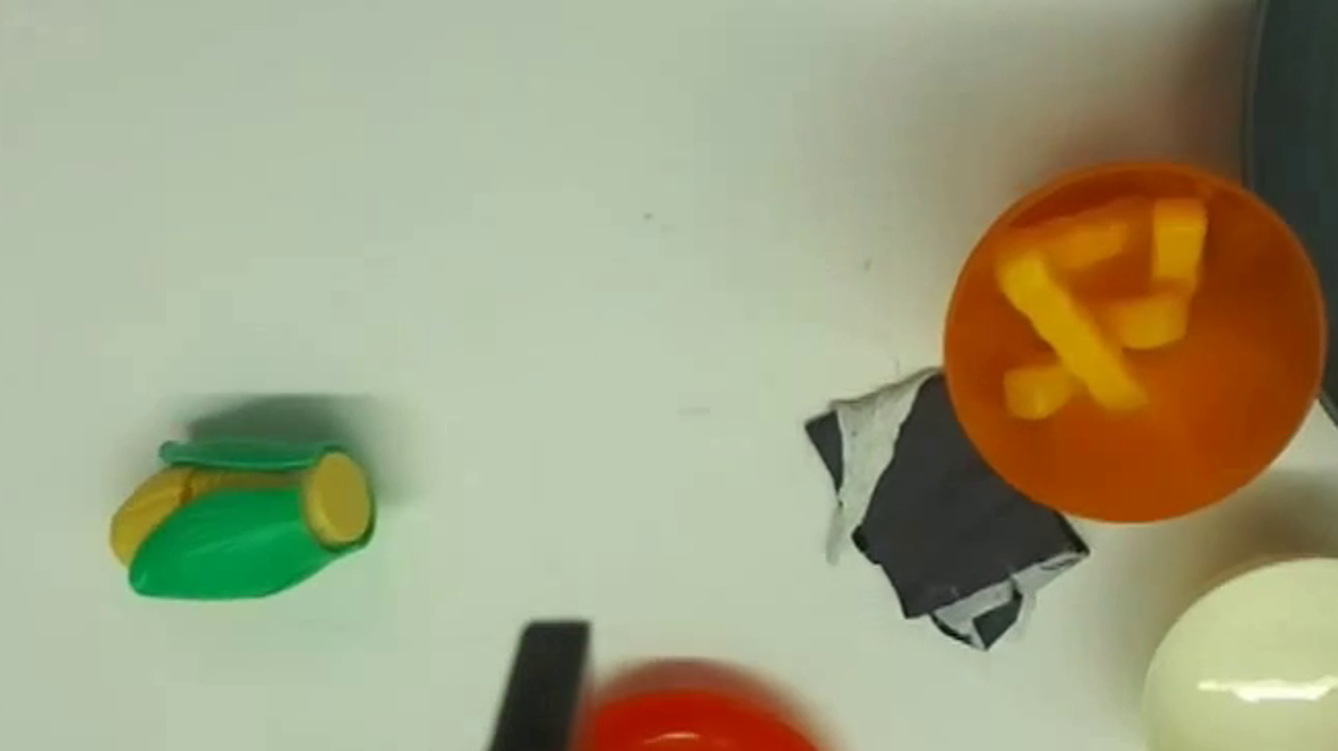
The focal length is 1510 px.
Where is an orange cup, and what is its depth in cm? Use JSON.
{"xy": [1147, 463], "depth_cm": 32.5}
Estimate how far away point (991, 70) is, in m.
0.379
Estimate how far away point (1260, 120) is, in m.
0.362
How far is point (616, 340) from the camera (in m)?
0.417
